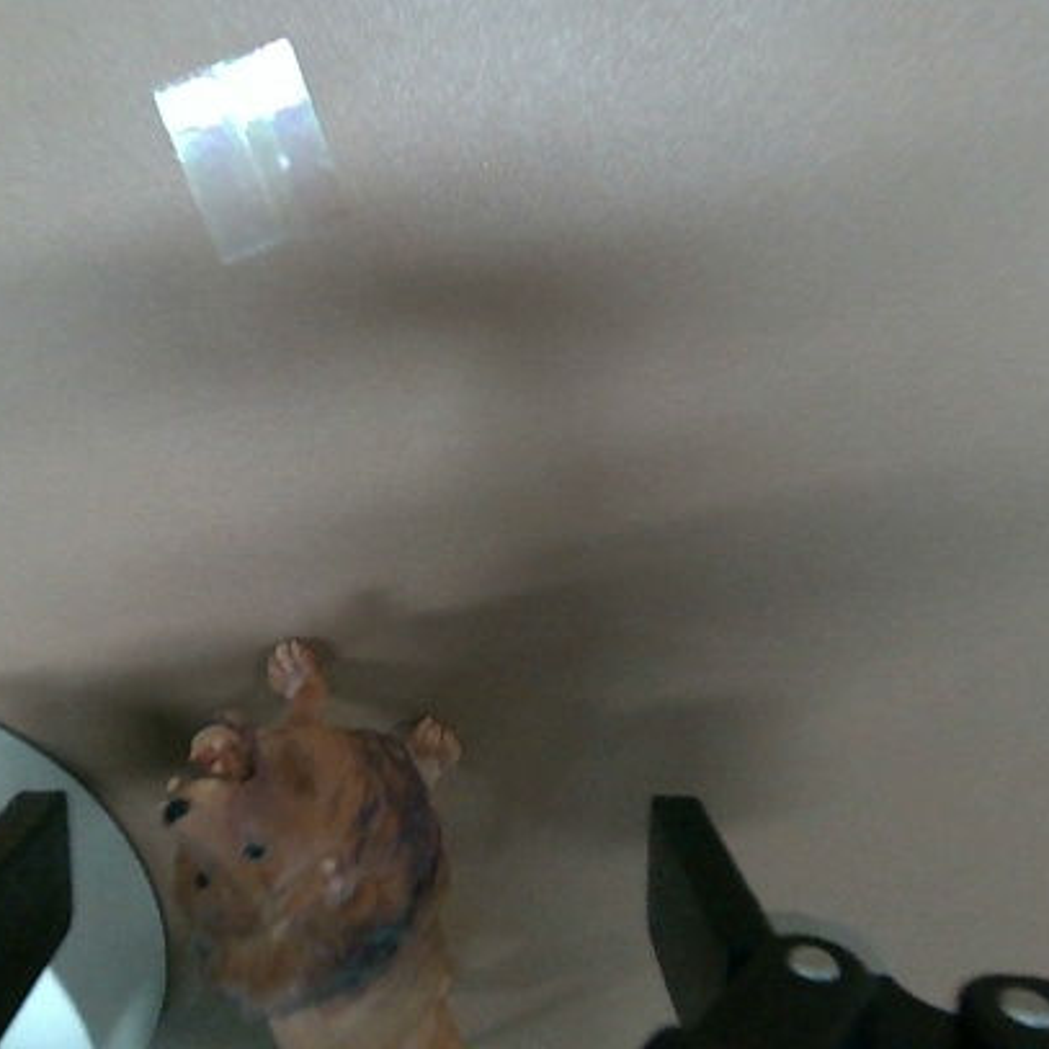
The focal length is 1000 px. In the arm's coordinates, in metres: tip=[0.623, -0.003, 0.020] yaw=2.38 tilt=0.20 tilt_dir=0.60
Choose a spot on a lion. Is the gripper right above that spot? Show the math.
Lion: at (315, 856)
Spot straight below the gripper: (362, 819)
Offset right in the picture ≈ -0.001 m
Offset up in the picture ≈ 0.023 m (measured parallel to the ground, though from here the point appears below the landing spot)
Picture right, in the arm's axes = (cos(yaw), sin(yaw)) = (cos(2.38), sin(2.38)) = (-0.724, 0.690)
Picture up, in the arm's axes = (-sin(yaw), cos(yaw)) = (-0.690, -0.724)
Move = offset right · picture right + offset up · picture up = -0.001 · (-0.724, 0.690) + 0.023 · (-0.690, -0.724) = (-0.015, -0.017) m
Target = tip + move = (0.623, -0.003) + (-0.015, -0.017) = (0.608, -0.020) m
Distance to move = √((-0.015)² + (-0.017)²) = 0.023 m
Lined up (within 0.02 m)? 0.023 ≥ 0.02, so no
